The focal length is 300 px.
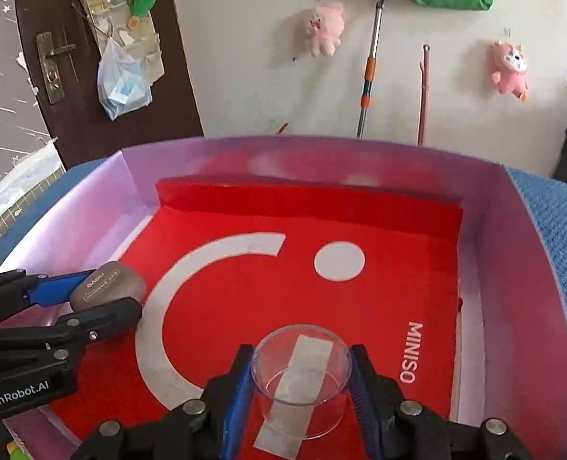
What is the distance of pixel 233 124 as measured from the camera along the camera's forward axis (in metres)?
1.434

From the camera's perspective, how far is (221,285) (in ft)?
0.617

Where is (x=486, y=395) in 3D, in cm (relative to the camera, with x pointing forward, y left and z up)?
(10.0, -9.9, -7.6)

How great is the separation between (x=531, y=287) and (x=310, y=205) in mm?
155

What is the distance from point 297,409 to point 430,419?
0.171ft

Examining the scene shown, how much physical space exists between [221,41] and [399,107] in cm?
84.7

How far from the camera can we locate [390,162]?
17.5 cm

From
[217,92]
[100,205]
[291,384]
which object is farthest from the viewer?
[217,92]

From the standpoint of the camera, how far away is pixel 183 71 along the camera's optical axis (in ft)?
4.060

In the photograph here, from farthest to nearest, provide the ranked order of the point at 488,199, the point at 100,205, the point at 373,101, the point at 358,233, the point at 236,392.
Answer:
1. the point at 373,101
2. the point at 100,205
3. the point at 358,233
4. the point at 488,199
5. the point at 236,392

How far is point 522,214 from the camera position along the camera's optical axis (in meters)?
0.110

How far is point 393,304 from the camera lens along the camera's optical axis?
153 mm

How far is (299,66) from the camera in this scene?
1.143 meters

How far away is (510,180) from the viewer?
0.420 ft

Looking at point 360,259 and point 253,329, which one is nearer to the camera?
point 253,329

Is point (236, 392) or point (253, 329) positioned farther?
point (253, 329)

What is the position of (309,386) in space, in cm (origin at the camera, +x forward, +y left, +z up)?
(12.3, -1.2, -7.3)

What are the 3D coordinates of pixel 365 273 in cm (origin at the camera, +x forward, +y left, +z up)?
(17.4, -5.0, -2.6)

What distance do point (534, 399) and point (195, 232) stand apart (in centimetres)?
24.2

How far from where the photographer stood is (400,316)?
0.147 m

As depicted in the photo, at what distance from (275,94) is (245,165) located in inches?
47.25

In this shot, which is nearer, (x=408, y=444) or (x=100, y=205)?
(x=408, y=444)

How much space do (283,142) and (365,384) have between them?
0.160 metres
